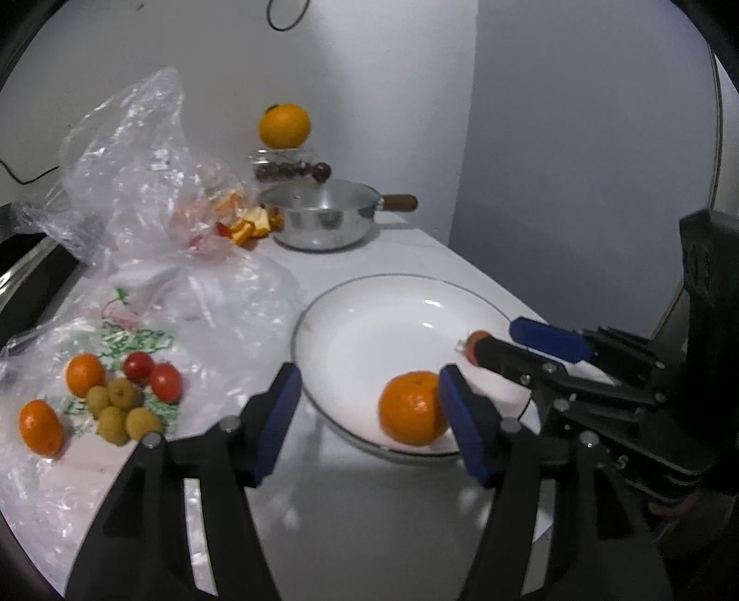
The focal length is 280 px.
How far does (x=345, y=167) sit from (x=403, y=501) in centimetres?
65.4

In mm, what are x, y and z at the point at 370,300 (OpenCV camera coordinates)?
(3, 1, 252)

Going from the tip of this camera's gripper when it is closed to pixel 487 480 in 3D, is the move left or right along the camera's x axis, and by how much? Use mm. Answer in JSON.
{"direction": "right", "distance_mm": 33}

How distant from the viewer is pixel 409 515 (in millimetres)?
119

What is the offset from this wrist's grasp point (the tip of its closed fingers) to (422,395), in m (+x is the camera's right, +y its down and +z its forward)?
(0.028, 0.014, 0.006)

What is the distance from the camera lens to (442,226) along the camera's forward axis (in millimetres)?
850

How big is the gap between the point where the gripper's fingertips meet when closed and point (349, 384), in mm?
63

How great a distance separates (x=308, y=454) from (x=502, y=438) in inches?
4.70

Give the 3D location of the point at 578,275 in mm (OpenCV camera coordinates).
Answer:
(354, -39, 375)

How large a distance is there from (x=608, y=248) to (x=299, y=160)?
21.47 inches

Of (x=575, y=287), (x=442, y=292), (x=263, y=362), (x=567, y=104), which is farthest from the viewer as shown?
(x=575, y=287)

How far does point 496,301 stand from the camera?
29.9 cm

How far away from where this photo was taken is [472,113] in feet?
1.46

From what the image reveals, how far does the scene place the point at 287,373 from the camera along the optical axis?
4.25 inches

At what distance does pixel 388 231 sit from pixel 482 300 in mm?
236

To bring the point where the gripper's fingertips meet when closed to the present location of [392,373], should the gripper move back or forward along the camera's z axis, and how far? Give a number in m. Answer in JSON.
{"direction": "forward", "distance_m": 0.070}

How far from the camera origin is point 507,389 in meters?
0.18

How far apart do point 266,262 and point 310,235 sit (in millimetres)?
141

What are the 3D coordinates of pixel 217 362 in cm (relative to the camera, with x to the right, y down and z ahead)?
(-10.9, 4.6, 18.2)

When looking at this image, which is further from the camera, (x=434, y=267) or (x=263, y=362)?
(x=434, y=267)

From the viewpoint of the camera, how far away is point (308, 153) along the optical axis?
1.507 ft

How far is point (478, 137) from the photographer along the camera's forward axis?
45.8 centimetres

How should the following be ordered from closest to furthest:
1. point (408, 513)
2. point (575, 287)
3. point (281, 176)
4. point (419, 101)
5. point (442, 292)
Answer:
point (408, 513) → point (442, 292) → point (575, 287) → point (281, 176) → point (419, 101)

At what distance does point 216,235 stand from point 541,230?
1.658ft

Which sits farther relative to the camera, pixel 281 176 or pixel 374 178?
pixel 374 178

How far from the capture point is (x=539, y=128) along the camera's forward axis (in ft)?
1.12

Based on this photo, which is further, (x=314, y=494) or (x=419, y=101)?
(x=419, y=101)
